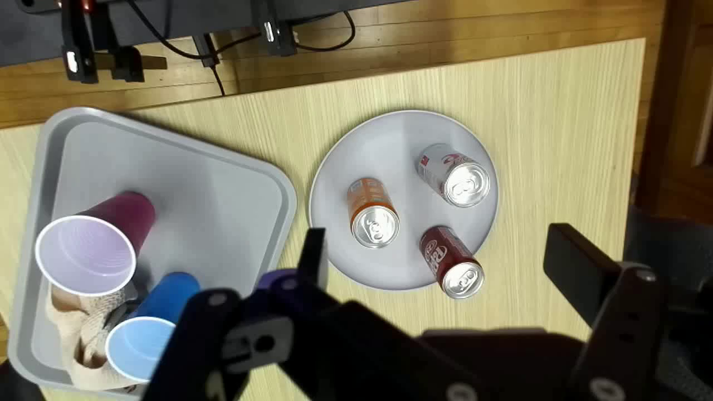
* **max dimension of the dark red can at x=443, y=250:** 11 cm
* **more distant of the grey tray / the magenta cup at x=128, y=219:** the grey tray
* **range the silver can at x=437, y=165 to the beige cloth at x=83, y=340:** 49 cm
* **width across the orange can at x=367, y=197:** 5 cm
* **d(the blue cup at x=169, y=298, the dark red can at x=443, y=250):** 34 cm
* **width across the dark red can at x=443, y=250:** 5 cm
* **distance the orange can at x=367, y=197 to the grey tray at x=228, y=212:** 20 cm
